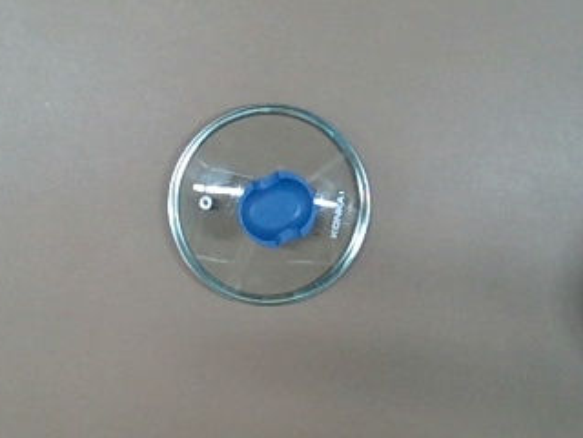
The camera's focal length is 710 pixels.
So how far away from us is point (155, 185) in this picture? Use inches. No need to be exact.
24 inches
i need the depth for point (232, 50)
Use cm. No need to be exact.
60 centimeters
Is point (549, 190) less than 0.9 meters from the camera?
Yes
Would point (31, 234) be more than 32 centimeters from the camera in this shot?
Yes
